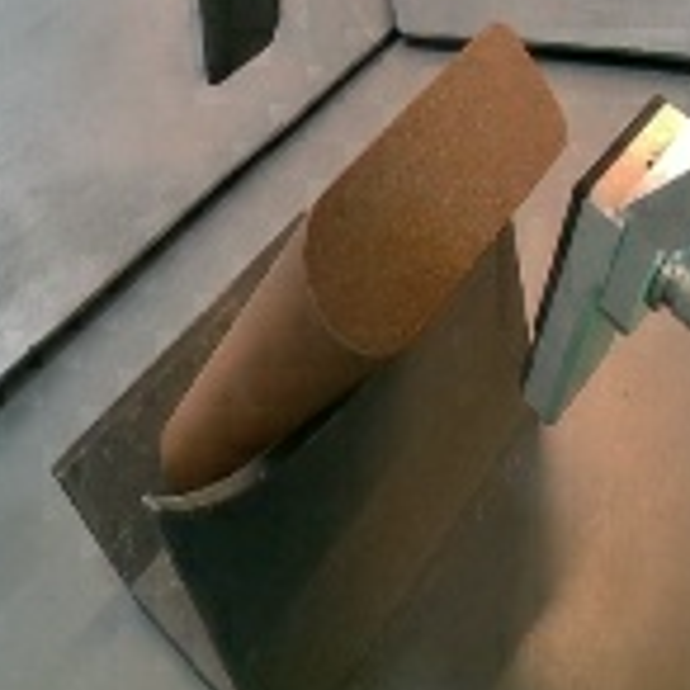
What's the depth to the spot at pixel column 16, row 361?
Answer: The spot at pixel column 16, row 361 is at a depth of 35.0 centimetres.
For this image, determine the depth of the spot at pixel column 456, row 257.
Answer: In camera coordinates, the spot at pixel column 456, row 257 has a depth of 12.9 centimetres.
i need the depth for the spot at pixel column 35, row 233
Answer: The distance between the lens and the spot at pixel column 35, row 233 is 36.9 centimetres.
